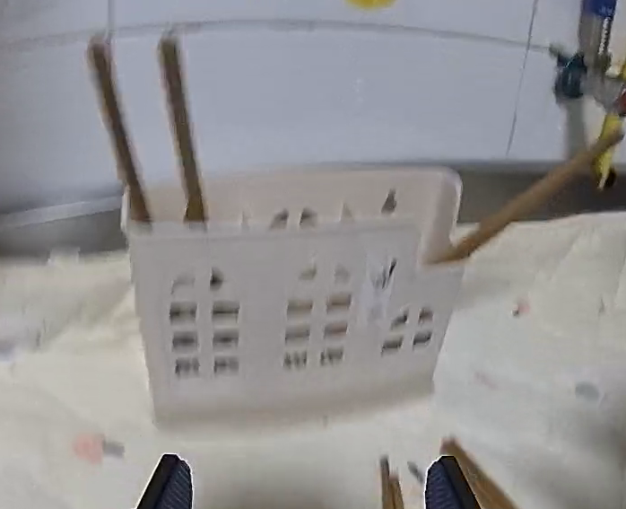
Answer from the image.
Relative to the camera, is pixel <577, 189> nearer than pixel <99, 487>?
=> no
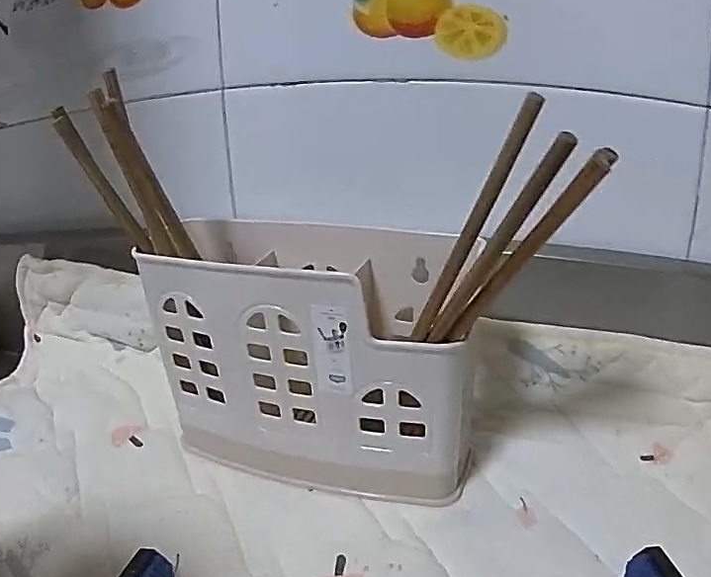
Relative to the camera, is pixel <708, 188> nearer than pixel <59, 86>?
=> yes
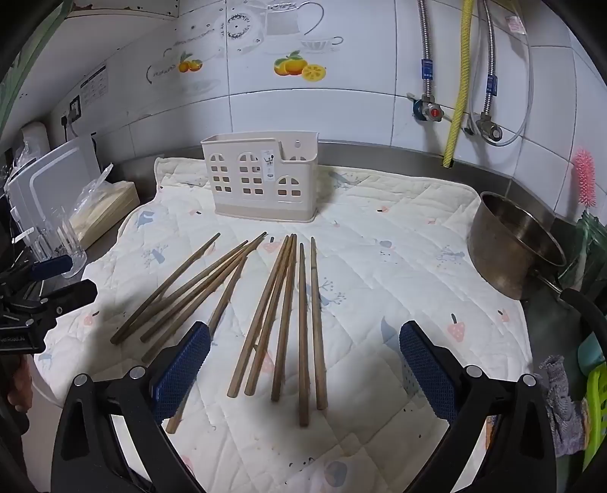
Relative to the camera, is pixel <324, 430> nearer than pixel <438, 297>?
=> yes
